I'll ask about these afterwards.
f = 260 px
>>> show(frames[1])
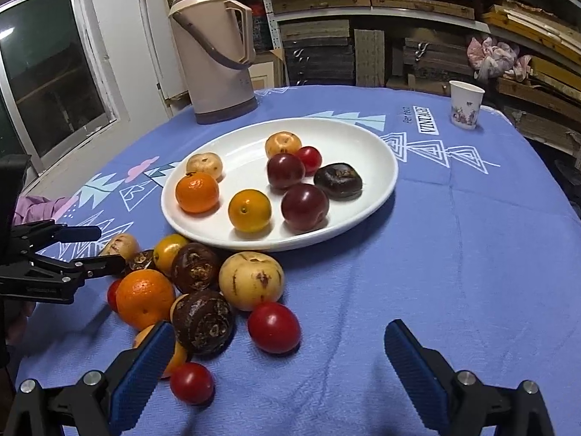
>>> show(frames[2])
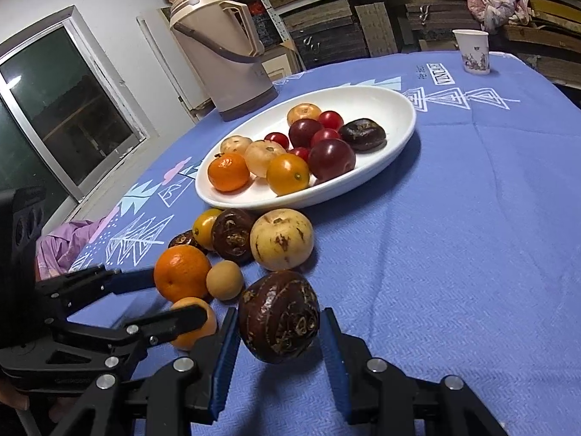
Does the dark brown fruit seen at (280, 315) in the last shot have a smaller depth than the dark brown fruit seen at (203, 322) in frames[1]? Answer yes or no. Yes.
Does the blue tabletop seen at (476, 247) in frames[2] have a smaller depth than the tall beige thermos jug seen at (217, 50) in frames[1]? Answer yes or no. Yes.
